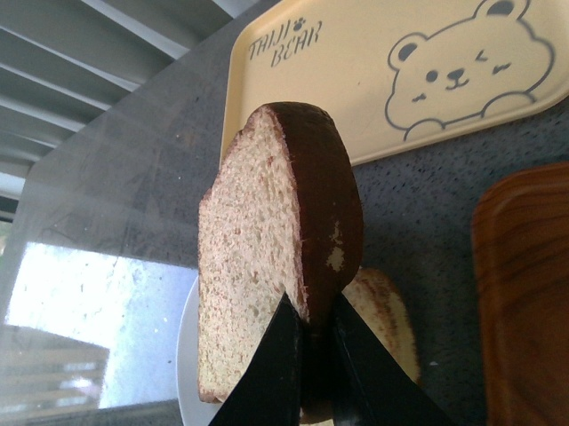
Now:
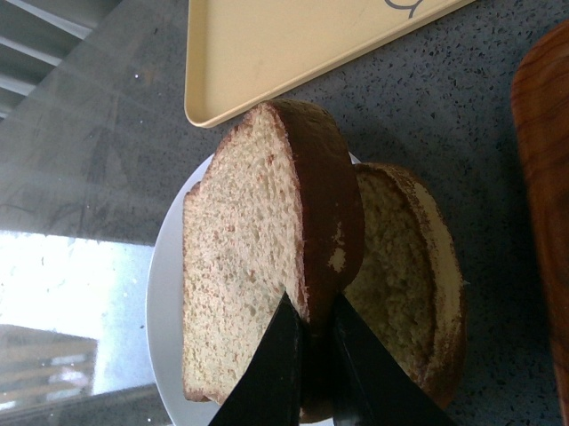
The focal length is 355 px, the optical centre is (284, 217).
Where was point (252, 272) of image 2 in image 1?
moved
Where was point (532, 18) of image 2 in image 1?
[495, 158]
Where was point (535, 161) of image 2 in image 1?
[487, 277]
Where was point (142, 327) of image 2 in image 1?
[170, 361]
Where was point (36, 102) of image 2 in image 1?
[85, 139]
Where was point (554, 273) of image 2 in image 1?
[494, 368]
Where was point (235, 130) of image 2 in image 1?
moved
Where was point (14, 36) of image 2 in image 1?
[75, 87]
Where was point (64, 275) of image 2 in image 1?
[101, 304]
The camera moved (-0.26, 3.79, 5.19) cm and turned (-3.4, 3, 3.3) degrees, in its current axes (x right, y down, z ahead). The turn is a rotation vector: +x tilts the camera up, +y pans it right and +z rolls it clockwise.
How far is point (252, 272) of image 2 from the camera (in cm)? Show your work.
Same point in image 1: it moved, so can't triangulate
Depth ≈ 12.2 cm
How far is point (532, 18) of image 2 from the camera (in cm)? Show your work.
Same point in image 1: (495, 158)
Lens distortion: small
Without the rotation = (495, 158) rotated by (3.4, -3, -3.3) degrees = (469, 127)
Shift in y = 127 − 18 = 109 px
Pixels from centre = 127 − 217 = -90 px
Depth = (focal length × move down − pixels from centre × move ahead) ÷ shift = (355 × 3.79 − (-90) × 5.19) ÷ 109 = (1345.45 − (-467.1)) ÷ 109 = 1812.55 ÷ 109 = 16.6 cm
